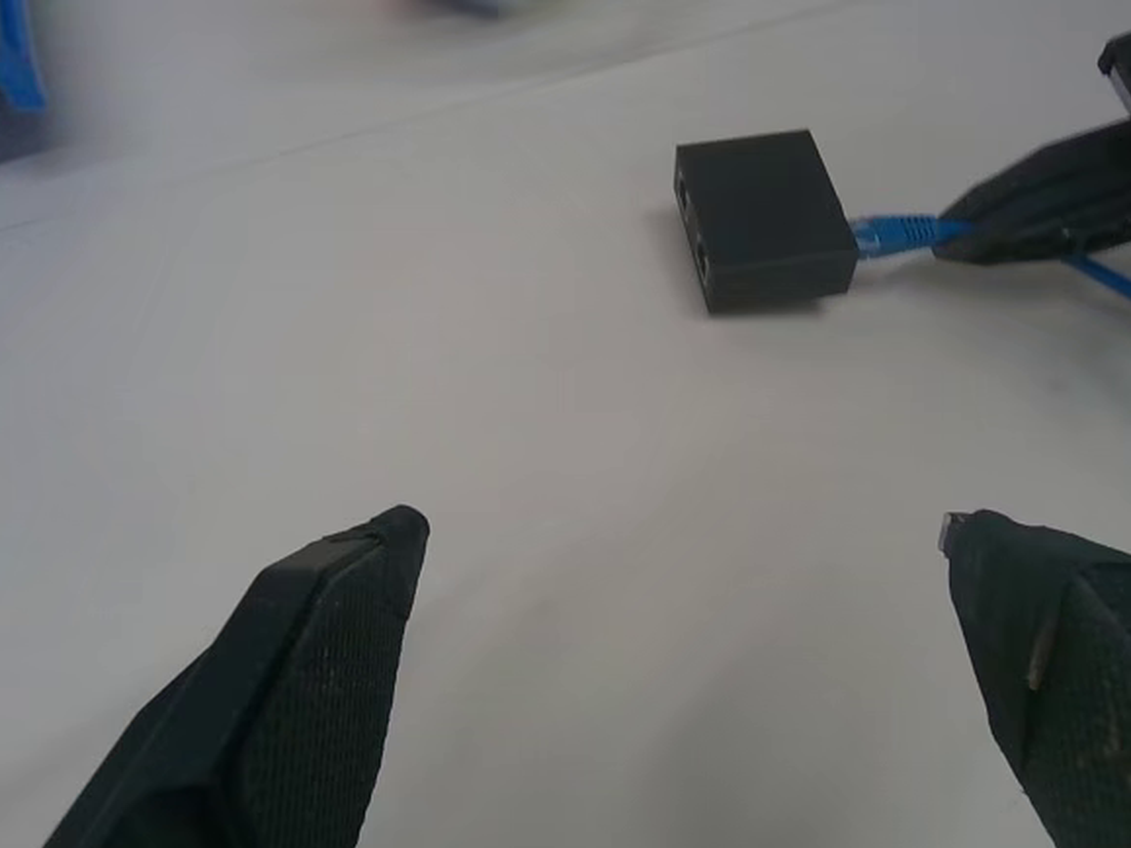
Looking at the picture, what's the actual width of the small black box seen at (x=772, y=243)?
About 4.8 centimeters.
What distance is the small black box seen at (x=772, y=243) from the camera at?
About 22.9 centimeters.
